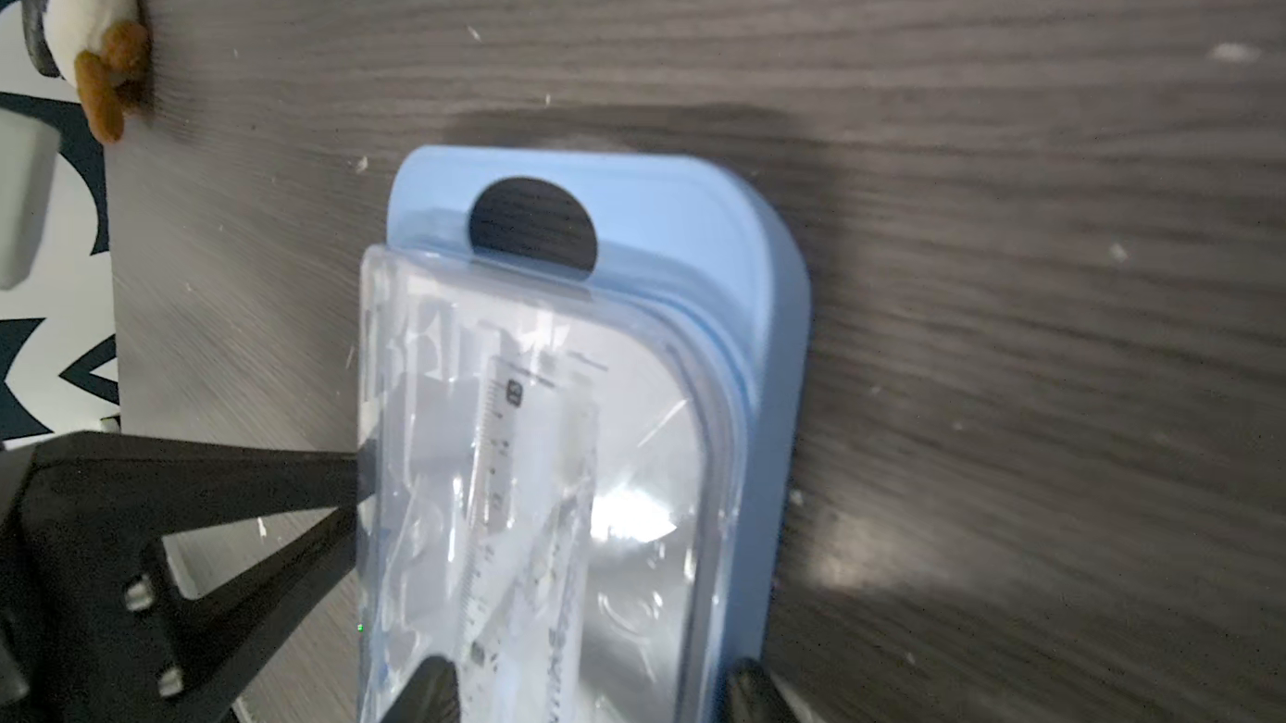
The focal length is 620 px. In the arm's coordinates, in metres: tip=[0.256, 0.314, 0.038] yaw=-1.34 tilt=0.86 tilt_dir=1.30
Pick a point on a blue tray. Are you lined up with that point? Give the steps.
Blue tray: at (758, 367)
Going straight down, the gripper lands at: (617, 682)
Error right in the image ≈ 0.018 m
Error up in the image ≈ 0.047 m
Image right, in the arm's axes = (cos(yaw), sin(yaw)) = (cos(-1.34), sin(-1.34)) = (0.229, -0.973)
Image up, in the arm's axes = (-sin(yaw), cos(yaw)) = (0.973, 0.229)
Move = error right × image right + error up × image up = 0.018 × (0.229, -0.973) + 0.047 × (0.973, 0.229) = (0.050, -0.007) m
Target = tip + move = (0.256, 0.314) + (0.050, -0.007) = (0.306, 0.307) m
Length of the move = √(0.050² + (-0.007)²) = 0.050 m
Lined up (within 0.02 m)? 0.050 ≥ 0.02, so no
